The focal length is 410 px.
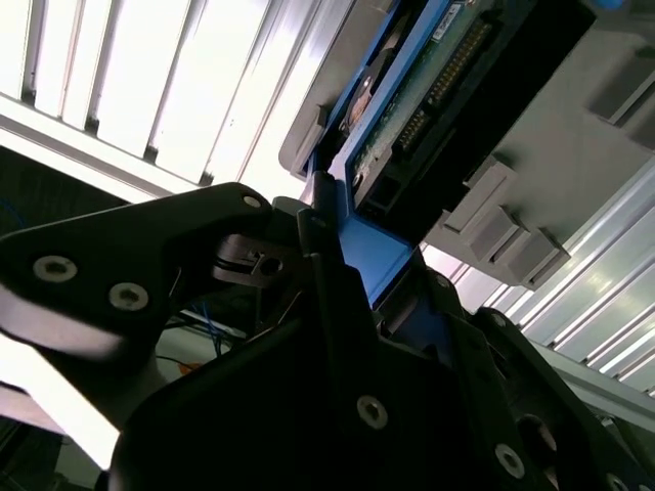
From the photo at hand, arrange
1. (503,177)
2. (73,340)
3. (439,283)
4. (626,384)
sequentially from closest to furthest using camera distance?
(73,340) < (439,283) < (503,177) < (626,384)

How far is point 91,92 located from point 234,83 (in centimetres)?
9.2

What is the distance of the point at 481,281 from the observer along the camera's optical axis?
31.7 cm

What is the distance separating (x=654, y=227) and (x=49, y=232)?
35.6 centimetres

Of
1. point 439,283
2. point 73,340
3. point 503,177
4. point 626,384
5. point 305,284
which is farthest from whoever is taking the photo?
point 626,384

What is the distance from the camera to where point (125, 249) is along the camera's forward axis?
0.078 m

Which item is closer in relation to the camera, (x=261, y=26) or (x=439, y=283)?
(x=439, y=283)

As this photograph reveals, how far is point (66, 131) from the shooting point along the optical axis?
0.265 meters

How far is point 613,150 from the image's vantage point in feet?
0.831

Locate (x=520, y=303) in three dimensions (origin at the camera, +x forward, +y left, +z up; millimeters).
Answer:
(326, -157, -48)

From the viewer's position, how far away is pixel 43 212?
1264 mm

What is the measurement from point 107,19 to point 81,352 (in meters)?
0.236

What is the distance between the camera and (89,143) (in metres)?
0.269

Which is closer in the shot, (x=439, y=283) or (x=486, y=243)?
(x=439, y=283)

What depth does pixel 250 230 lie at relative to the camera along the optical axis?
0.348 feet

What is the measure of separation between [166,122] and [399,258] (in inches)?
7.98

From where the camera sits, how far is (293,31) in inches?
9.05

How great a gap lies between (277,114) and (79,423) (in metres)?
0.221

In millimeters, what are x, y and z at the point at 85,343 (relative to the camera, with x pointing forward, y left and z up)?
(64, 39, -16)

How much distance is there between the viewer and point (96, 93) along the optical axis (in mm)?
253

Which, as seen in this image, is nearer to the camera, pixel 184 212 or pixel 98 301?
pixel 98 301

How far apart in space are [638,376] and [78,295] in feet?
1.499

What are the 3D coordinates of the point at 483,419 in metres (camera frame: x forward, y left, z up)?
(0.072, -0.028, -0.032)
